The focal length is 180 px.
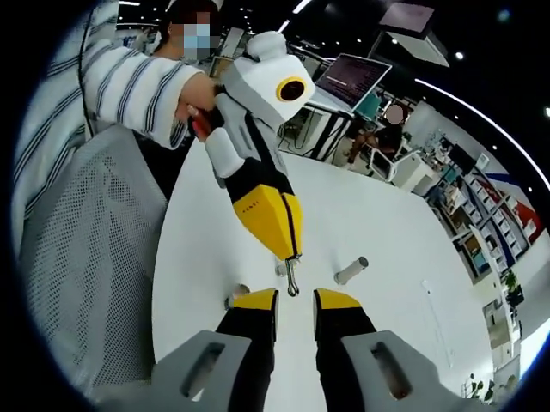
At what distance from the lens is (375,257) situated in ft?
1.197

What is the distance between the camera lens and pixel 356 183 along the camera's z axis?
0.577m

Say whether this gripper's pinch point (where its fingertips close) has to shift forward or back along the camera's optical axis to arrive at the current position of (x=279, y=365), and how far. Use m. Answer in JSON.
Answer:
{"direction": "forward", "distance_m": 0.040}

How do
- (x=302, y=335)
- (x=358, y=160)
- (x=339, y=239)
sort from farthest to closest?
(x=358, y=160)
(x=339, y=239)
(x=302, y=335)

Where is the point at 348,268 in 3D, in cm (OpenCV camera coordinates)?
(9.9, 9.2, 26.8)

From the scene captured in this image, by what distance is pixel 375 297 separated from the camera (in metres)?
0.289

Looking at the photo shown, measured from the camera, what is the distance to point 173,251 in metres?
0.218

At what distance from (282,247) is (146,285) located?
23.0cm

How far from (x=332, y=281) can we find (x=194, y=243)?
0.749 ft

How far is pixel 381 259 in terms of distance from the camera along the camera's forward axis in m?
0.368

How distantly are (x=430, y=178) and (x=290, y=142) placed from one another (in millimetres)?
3097

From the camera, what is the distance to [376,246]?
39.3 centimetres

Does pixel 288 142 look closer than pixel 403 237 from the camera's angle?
No

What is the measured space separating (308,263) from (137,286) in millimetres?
272

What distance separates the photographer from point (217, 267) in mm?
233

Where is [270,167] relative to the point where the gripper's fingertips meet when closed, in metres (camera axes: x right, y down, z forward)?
(-0.017, -0.097, 0.024)

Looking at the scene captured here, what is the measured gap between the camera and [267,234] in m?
0.110

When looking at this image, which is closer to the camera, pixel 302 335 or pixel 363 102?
pixel 302 335

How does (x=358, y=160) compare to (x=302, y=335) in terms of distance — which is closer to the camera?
(x=302, y=335)

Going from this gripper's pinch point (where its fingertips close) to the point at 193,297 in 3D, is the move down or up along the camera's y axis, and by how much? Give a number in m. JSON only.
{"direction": "down", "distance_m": 0.049}

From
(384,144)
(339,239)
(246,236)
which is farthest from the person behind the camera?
(384,144)

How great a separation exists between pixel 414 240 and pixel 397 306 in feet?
0.993

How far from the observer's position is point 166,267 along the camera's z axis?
199 mm

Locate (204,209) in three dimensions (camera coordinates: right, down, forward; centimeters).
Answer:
(-13.9, 0.0, 28.8)

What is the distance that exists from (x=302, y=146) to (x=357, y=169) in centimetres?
82.4

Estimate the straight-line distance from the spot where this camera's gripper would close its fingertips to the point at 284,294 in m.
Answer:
0.130

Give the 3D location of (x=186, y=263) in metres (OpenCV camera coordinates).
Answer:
(-0.137, 0.073, 0.216)
